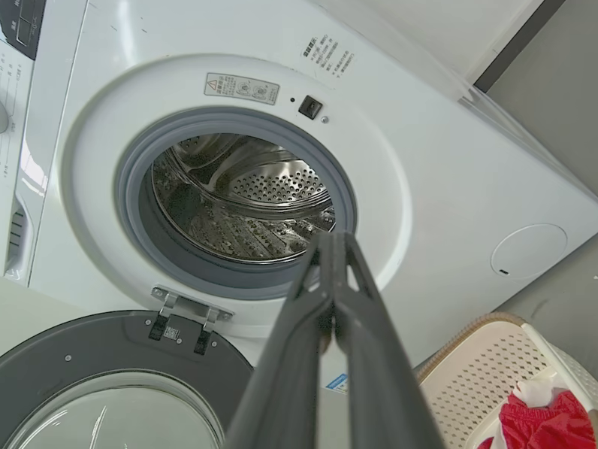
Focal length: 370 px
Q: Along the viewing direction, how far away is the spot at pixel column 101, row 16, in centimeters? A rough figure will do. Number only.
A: 38
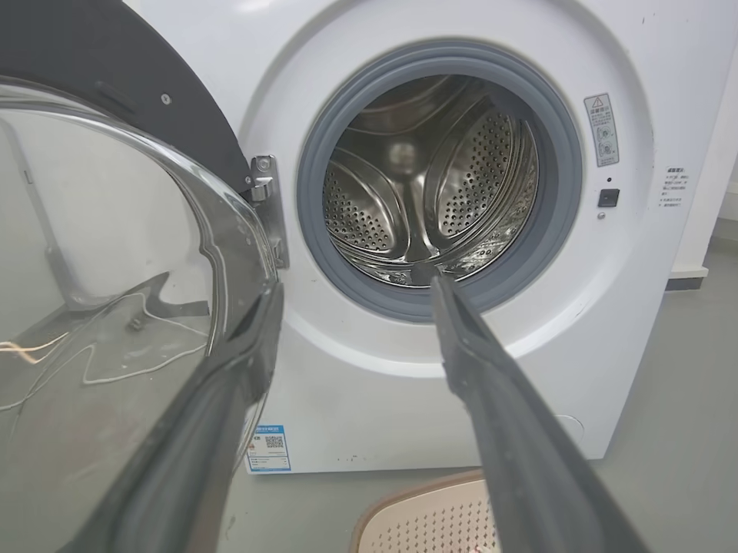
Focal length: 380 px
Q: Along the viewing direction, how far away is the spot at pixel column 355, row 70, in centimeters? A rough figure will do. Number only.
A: 39
